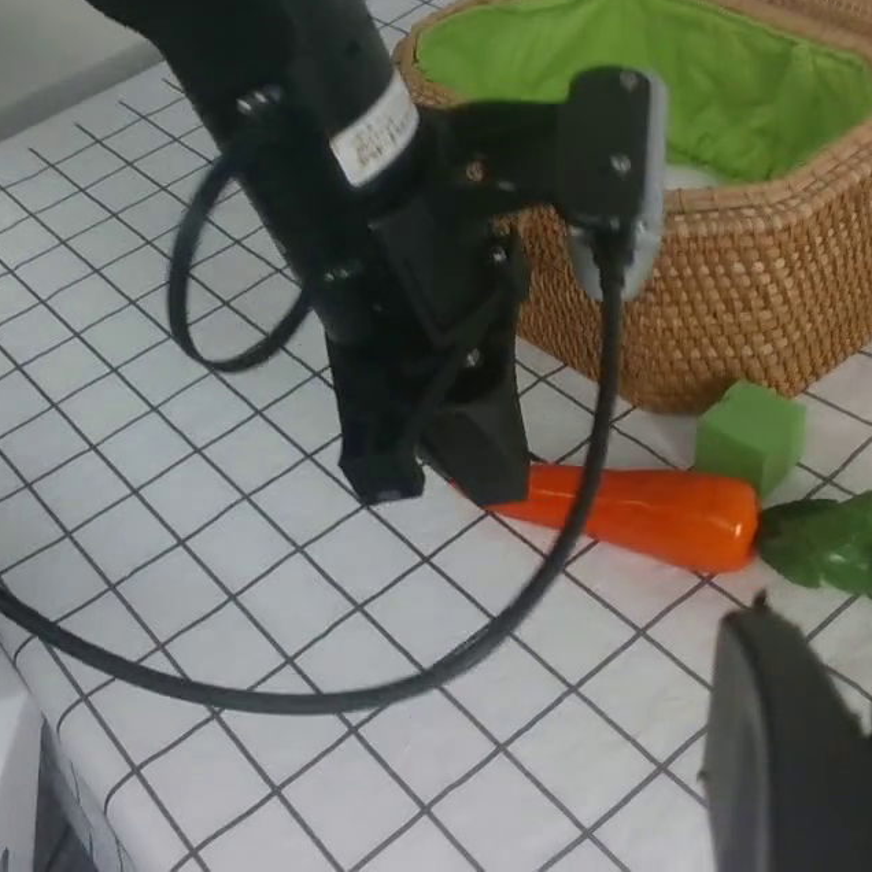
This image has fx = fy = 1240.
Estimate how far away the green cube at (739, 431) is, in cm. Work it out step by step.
Real size ≈ 4.8 cm
Endpoints: (702, 416), (799, 457)
Apparent size = √((799 - 702)² + (457 - 416)²) = 105 px
Distance = focal length × real size / apparent size = 1240 × 4.8 / 105 = 56.7 cm
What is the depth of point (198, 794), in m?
0.515
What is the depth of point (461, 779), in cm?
49.9
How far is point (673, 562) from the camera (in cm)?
55.0
